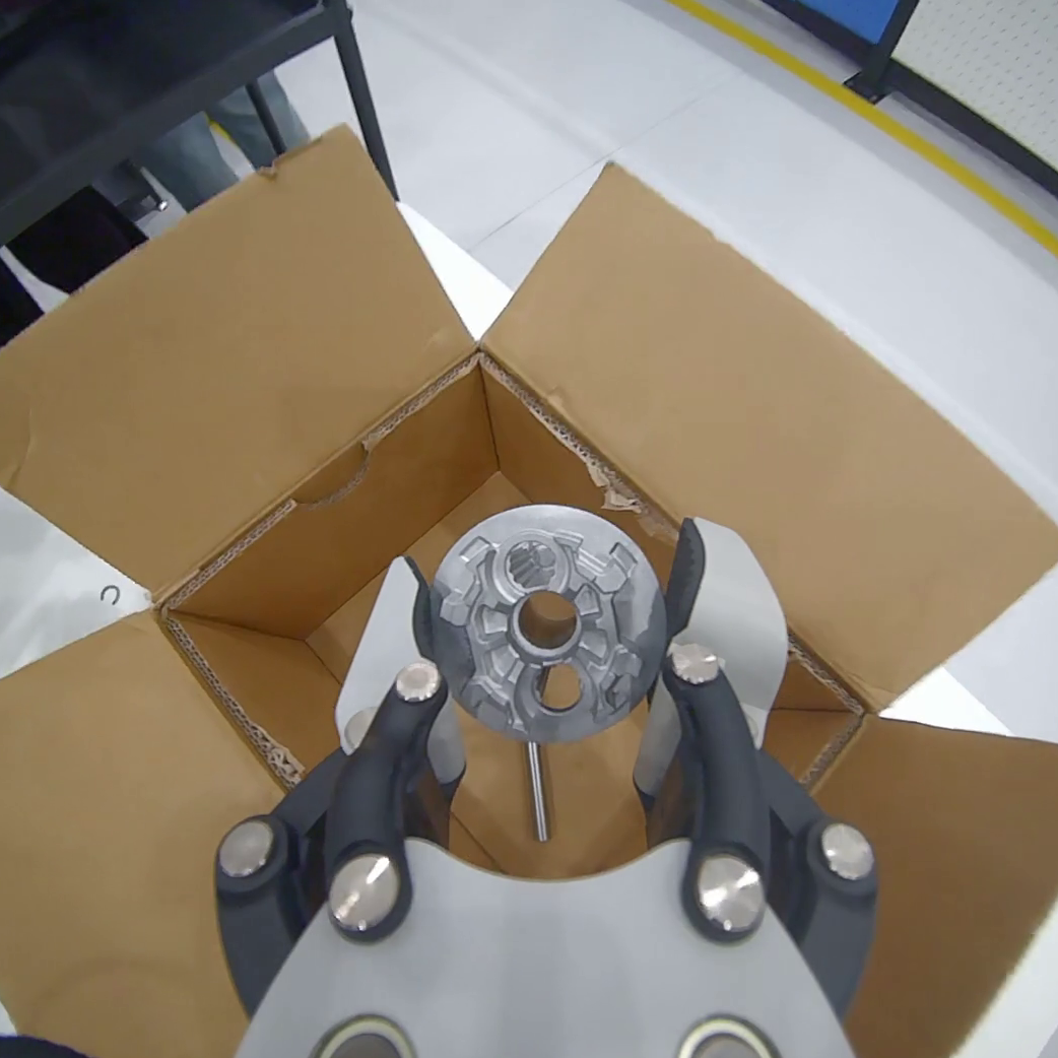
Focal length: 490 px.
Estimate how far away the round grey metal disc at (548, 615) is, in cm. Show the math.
Physical size ≈ 5.4 cm
Endpoints: (540, 505), (558, 741)
Size in pixels = sqrt((558 - 540)^2 + (741 - 505)^2) = 237 px
Distance from the camera = focal length * physical size / size in pixels = 490 * 5.4 / 237 = 11.2 cm
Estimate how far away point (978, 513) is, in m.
0.215
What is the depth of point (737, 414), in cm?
24.4
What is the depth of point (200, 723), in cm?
22.4
